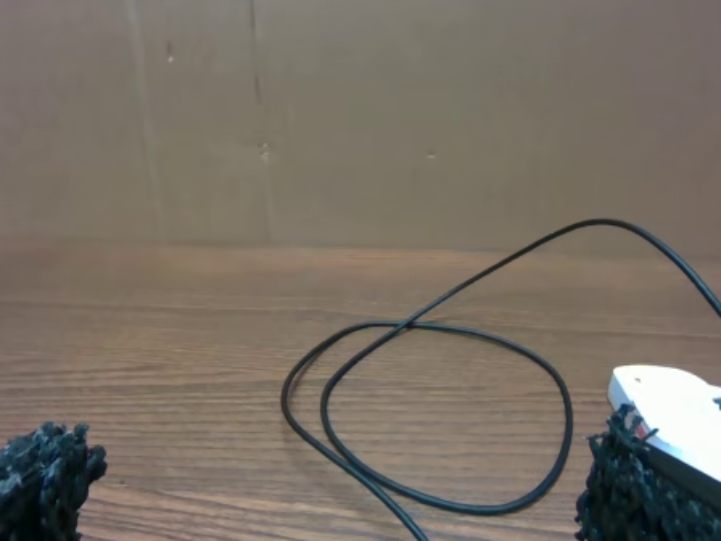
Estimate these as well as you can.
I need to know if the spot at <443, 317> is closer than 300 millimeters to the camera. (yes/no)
No.
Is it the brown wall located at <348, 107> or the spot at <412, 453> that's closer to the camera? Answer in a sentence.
The spot at <412, 453> is nearer.
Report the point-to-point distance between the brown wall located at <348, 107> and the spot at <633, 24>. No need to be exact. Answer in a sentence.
I'd say 295 millimeters.
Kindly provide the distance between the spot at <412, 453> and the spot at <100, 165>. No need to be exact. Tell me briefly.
About 523 millimeters.
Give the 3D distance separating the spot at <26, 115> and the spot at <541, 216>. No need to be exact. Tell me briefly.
About 627 millimeters, straight-line.
